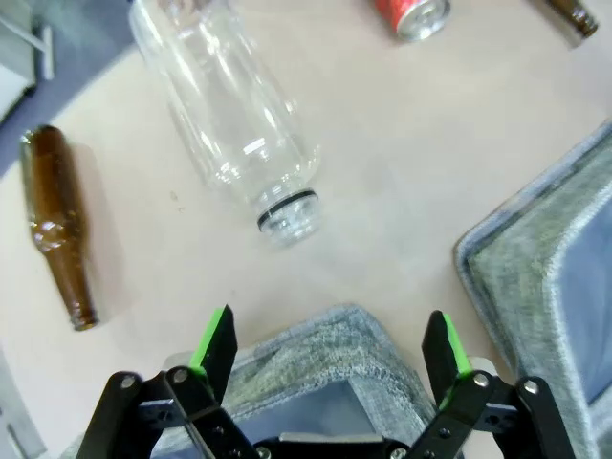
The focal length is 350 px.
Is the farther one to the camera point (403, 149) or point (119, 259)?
point (119, 259)

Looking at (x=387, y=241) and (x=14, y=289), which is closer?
(x=387, y=241)

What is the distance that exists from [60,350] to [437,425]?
353mm

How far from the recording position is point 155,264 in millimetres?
265

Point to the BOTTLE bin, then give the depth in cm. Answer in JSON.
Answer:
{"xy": [325, 355], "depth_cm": 15.7}

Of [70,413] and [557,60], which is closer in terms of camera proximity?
[557,60]

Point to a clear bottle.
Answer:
[225, 106]

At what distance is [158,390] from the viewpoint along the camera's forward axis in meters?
0.092

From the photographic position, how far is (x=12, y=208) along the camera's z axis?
0.301m

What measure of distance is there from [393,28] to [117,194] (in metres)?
0.272

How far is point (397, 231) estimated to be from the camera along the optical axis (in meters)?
0.240

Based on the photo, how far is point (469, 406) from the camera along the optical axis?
0.263ft

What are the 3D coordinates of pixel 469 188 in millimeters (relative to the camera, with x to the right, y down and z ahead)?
(120, -34, 234)

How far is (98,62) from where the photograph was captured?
1.137 metres

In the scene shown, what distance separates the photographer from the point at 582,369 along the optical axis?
7.79 inches

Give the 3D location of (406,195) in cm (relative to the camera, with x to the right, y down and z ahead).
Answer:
(7.2, -2.8, 24.1)

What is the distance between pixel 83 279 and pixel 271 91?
0.728 ft

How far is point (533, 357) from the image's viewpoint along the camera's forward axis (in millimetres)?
148

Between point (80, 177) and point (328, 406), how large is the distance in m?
0.302
